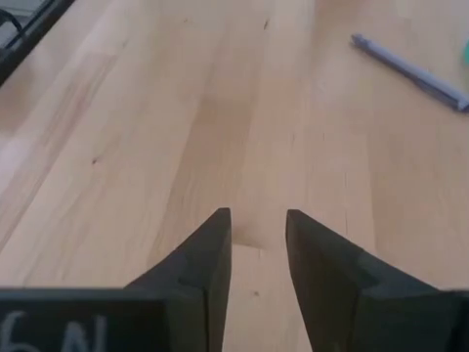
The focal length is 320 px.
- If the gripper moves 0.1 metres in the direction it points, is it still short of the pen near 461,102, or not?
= yes
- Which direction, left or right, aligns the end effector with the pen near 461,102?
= right
